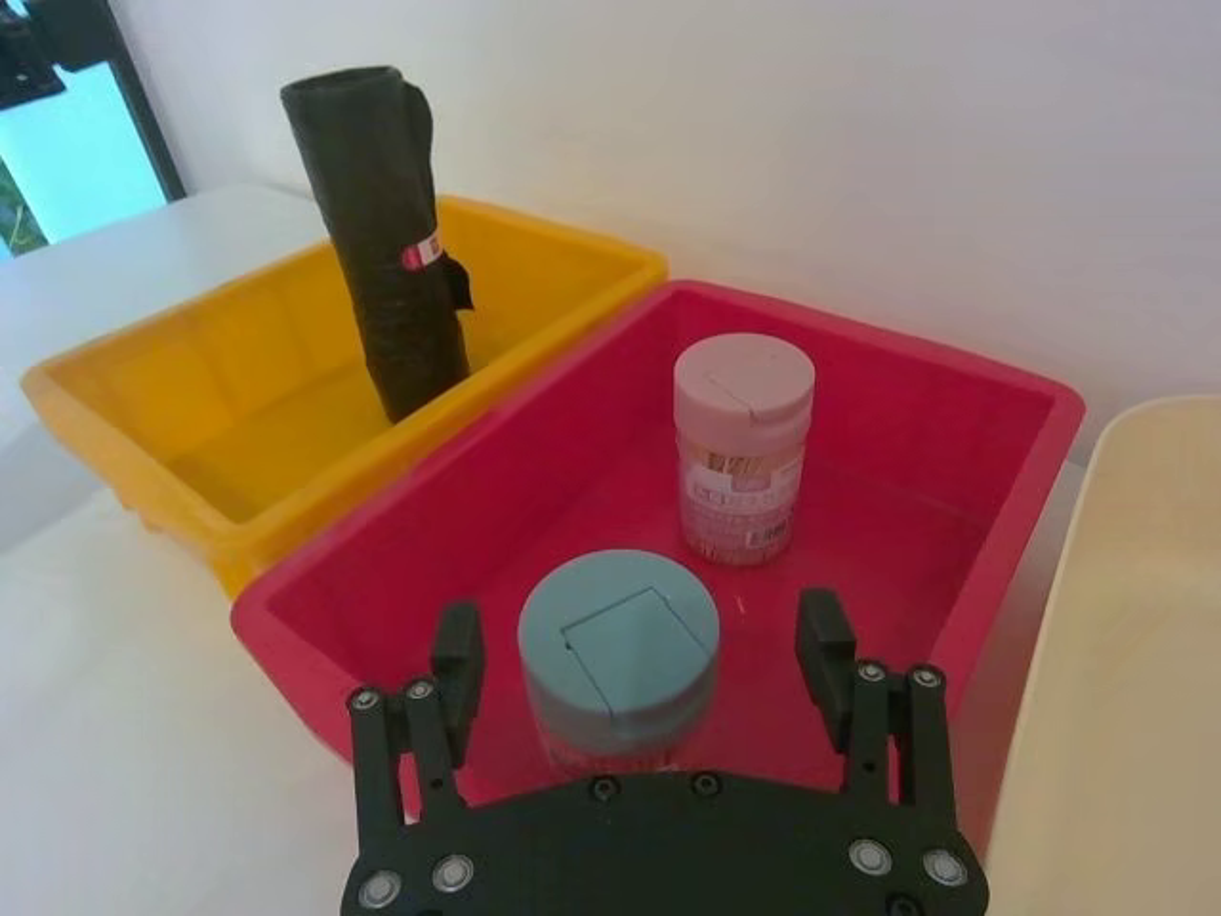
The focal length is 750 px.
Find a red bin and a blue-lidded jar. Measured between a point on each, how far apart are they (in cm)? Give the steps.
Red bin: pixel (993, 554), depth ~ 21.0 cm
Blue-lidded jar: pixel (620, 659), depth ~ 17.3 cm
Difference in the image plane ~ 10.7 cm
Depth difference = 21.0 - 17.3 = 3.7 cm
Distance = sqrt(difference in the image plane**2 + depth difference**2) = sqrt(10.7**2 + 3.7**2) = 11.3 cm
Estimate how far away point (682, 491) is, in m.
0.288
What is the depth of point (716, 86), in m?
0.343
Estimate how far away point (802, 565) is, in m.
0.299
